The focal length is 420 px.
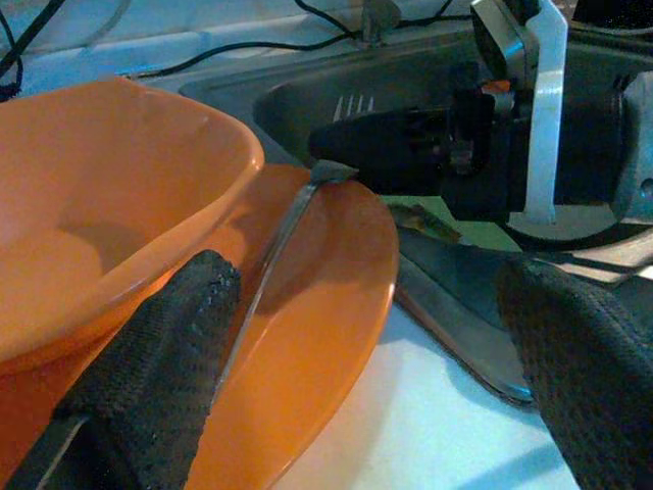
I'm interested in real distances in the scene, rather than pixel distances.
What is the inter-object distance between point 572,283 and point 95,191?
219mm

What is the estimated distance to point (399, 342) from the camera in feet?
0.55

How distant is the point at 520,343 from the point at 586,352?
0.02 metres

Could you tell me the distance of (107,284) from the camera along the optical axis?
107 mm

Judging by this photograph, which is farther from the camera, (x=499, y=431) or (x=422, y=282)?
(x=422, y=282)

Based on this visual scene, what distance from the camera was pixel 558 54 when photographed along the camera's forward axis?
152 millimetres

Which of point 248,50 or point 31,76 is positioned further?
point 248,50

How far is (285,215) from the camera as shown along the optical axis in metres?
0.21

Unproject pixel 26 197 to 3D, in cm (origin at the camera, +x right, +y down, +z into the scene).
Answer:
(-15.2, -2.5, 20.3)

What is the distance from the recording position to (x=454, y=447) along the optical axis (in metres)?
0.14

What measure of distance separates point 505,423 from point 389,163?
0.12 m

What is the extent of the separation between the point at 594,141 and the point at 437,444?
0.12 meters

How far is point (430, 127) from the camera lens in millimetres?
185

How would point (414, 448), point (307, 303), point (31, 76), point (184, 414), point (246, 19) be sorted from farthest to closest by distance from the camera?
point (246, 19)
point (31, 76)
point (307, 303)
point (414, 448)
point (184, 414)

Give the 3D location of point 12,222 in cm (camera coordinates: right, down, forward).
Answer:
(-15.6, -1.3, 20.1)

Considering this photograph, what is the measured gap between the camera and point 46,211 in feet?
0.68

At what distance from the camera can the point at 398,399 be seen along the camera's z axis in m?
0.15

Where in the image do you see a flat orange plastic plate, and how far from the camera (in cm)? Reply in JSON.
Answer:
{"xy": [306, 337], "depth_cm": 15.8}
